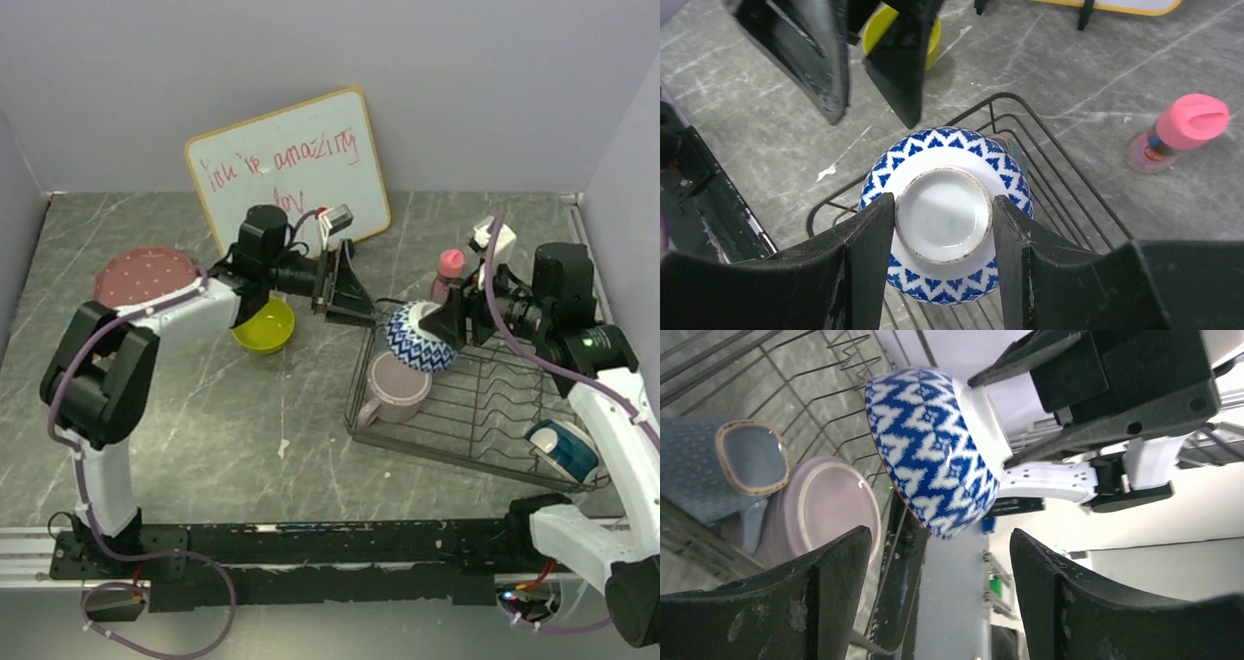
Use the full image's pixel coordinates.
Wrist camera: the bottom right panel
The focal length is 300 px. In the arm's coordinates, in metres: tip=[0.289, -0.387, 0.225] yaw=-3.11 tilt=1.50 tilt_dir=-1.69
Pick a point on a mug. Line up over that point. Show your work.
Mug: pixel (829, 510)
Spot straight below the gripper: (697, 573)
Offset right in the picture ≈ 0.017 m
Offset up in the picture ≈ 0.040 m
Picture right, in the arm's axes = (cos(yaw), sin(yaw)) = (cos(-3.11), sin(-3.11)) = (-1.000, -0.032)
Picture up, in the arm's axes = (-sin(yaw), cos(yaw)) = (0.032, -1.000)
Move = offset right * picture right + offset up * picture up = 0.017 * (-1.000, -0.032) + 0.040 * (0.032, -1.000) = (-0.016, -0.041) m
Goal = tip + move = (0.289, -0.387) + (-0.016, -0.041) = (0.273, -0.428) m
Distance to move = sqrt((-0.016)^2 + (-0.041)^2) = 0.044 m
Lined up already (within 0.02 m)? 0.044 >= 0.02, so no
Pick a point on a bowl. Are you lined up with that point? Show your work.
Bowl: pixel (929, 447)
Spot straight below the gripper: (697, 573)
Offset right in the picture ≈ -0.022 m (as if seen from straight overhead; perspective puts the point's pixel right of the landing spot)
Offset up in the picture ≈ 0.037 m
Picture right, in the arm's axes = (cos(yaw), sin(yaw)) = (cos(-3.11), sin(-3.11)) = (-1.000, -0.032)
Picture up, in the arm's axes = (-sin(yaw), cos(yaw)) = (0.032, -1.000)
Move = offset right * picture right + offset up * picture up = -0.022 * (-1.000, -0.032) + 0.037 * (0.032, -1.000) = (0.023, -0.036) m
Goal = tip + move = (0.289, -0.387) + (0.023, -0.036) = (0.312, -0.423) m
Distance to move = sqrt(0.023^2 + (-0.036)^2) = 0.043 m
Lined up (within 0.02 m)? 0.043 >= 0.02, so no
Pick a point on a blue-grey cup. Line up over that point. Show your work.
Blue-grey cup: pixel (742, 464)
Spot straight below the gripper: (697, 573)
Offset right in the picture ≈ -0.053 m (as if seen from straight overhead; perspective puts the point's pixel right of the landing spot)
Offset up in the picture ≈ 0.034 m
Picture right, in the arm's axes = (cos(yaw), sin(yaw)) = (cos(-3.11), sin(-3.11)) = (-1.000, -0.032)
Picture up, in the arm's axes = (-sin(yaw), cos(yaw)) = (0.032, -1.000)
Move = offset right * picture right + offset up * picture up = -0.053 * (-1.000, -0.032) + 0.034 * (0.032, -1.000) = (0.054, -0.032) m
Goal = tip + move = (0.289, -0.387) + (0.054, -0.032) = (0.343, -0.419) m
Distance to move = sqrt(0.054^2 + (-0.032)^2) = 0.063 m
Lined up already (within 0.02 m)? 0.063 >= 0.02, so no
